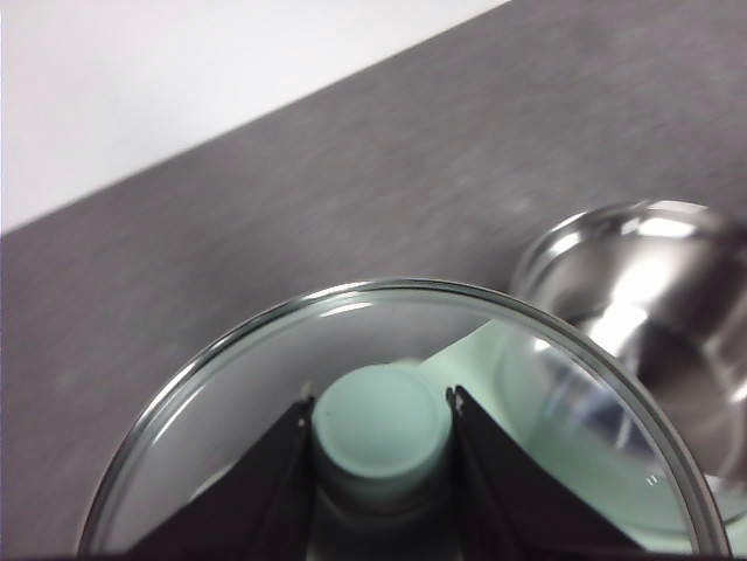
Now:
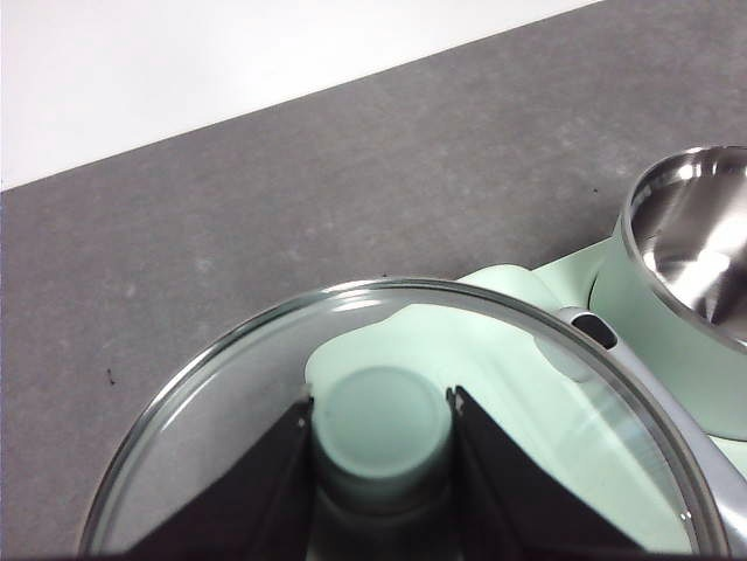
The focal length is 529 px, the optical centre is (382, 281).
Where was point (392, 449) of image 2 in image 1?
moved
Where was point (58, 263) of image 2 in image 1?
out of view
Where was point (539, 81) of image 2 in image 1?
[426, 113]
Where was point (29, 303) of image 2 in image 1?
out of view
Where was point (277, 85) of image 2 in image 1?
[137, 153]
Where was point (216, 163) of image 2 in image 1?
[74, 254]
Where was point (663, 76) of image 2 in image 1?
[550, 94]
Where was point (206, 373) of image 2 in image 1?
moved
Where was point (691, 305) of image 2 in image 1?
hidden
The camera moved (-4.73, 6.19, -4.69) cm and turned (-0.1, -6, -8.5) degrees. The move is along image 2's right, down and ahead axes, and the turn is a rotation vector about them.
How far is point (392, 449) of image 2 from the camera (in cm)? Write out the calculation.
Match in image 1: it moved, so can't triangulate
Depth: about 10.3 cm
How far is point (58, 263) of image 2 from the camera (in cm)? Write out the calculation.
Match in image 1: out of view, so can't triangulate
Depth: about 48.6 cm
